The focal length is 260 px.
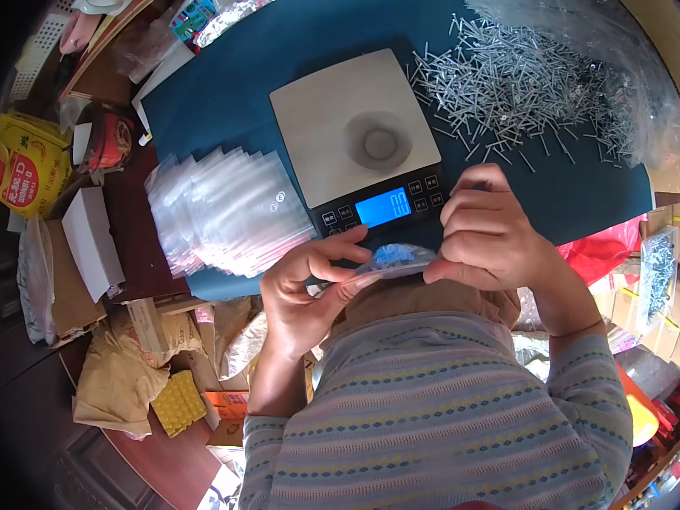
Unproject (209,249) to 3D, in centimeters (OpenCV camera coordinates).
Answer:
(-18.8, -0.7, 34.2)

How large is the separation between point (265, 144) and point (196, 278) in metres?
0.229

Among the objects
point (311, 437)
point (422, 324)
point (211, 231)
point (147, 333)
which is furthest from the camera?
point (147, 333)

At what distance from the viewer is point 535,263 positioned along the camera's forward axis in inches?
6.45

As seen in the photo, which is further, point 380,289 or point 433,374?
point 380,289

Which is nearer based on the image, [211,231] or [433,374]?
[433,374]

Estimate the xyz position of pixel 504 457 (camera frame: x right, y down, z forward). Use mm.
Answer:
(123, 161, 127)

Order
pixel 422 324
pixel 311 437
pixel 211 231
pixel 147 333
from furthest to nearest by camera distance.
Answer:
pixel 147 333, pixel 211 231, pixel 422 324, pixel 311 437

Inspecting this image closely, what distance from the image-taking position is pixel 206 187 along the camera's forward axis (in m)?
0.326

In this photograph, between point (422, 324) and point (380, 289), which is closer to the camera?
point (422, 324)

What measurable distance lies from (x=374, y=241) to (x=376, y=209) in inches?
1.64

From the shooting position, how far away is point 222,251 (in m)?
0.336

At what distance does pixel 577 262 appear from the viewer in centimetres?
50.6

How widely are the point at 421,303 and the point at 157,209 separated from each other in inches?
17.22

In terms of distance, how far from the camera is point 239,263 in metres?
0.337

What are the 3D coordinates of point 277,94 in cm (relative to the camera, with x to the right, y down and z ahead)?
(-8.0, -19.3, 26.7)

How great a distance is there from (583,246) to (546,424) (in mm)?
676

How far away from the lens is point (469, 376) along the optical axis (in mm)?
200

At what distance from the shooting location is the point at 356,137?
26.2 cm

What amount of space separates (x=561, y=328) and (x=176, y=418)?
4.512ft

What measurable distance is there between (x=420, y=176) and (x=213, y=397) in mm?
1243

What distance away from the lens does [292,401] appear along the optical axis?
276mm

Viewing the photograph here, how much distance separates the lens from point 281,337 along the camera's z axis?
21.3 centimetres
